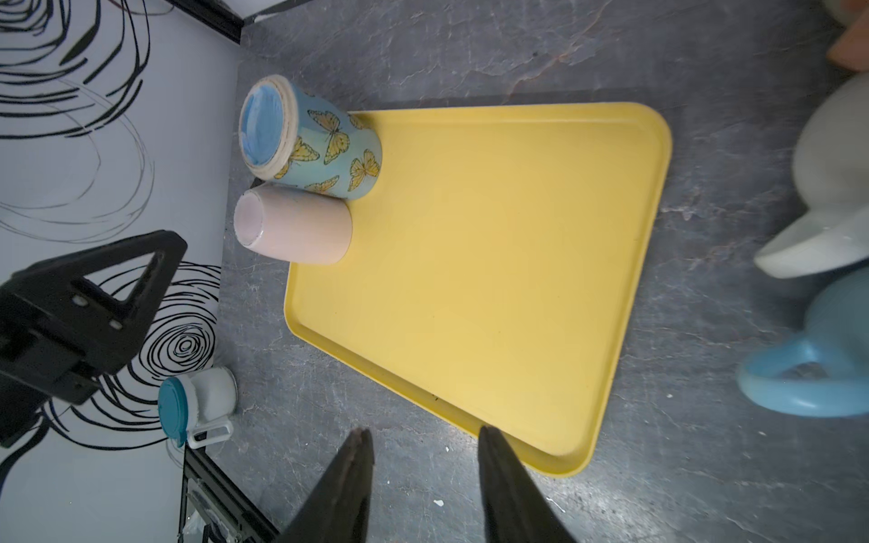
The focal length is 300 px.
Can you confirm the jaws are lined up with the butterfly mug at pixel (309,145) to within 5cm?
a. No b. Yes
a
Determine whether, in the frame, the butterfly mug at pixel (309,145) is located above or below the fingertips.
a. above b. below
a
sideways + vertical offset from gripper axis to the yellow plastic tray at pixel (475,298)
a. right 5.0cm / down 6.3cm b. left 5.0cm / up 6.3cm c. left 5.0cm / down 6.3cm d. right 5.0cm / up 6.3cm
a
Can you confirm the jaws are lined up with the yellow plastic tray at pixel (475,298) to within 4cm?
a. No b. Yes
a
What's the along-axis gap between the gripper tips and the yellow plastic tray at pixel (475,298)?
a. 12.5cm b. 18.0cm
b
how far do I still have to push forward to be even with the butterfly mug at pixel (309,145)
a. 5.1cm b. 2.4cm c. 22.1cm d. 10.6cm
c
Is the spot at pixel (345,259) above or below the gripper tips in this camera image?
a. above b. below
a
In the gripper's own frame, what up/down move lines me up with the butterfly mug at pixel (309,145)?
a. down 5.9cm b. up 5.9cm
b
